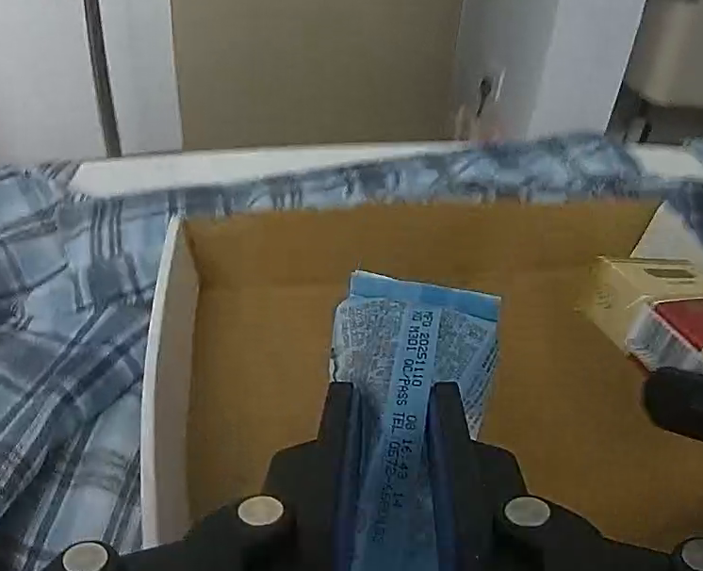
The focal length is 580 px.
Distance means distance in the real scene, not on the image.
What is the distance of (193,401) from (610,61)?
1.290 metres

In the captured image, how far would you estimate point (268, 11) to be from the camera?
88.2cm

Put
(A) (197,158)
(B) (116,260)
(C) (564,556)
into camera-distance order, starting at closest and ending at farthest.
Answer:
(C) (564,556) < (B) (116,260) < (A) (197,158)

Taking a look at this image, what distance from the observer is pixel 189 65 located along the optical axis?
3.027ft

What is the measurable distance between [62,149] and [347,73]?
3.102ft

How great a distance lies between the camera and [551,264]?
0.279 metres

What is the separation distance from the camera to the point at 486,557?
7.2cm

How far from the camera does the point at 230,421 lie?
207 millimetres

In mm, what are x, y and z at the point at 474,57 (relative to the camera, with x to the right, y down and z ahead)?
(329, -616, 1462)

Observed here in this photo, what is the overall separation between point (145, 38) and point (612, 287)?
1440 mm

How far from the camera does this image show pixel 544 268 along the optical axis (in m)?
0.279

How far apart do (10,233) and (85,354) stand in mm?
104

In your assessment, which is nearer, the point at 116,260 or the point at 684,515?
the point at 684,515

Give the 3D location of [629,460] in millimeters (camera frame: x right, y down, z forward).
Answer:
(108, 70, 202)

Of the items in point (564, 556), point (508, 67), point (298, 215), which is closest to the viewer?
point (564, 556)

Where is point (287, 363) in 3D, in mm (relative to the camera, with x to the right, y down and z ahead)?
(-25, 31, 229)

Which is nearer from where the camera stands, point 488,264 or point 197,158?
point 488,264

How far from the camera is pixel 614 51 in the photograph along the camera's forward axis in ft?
3.787

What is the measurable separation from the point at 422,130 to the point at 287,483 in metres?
1.096

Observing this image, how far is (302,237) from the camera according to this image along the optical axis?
0.245 meters

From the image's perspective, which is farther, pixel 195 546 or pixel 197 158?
pixel 197 158

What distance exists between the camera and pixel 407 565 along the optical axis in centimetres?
10.5

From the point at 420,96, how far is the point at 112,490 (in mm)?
1004
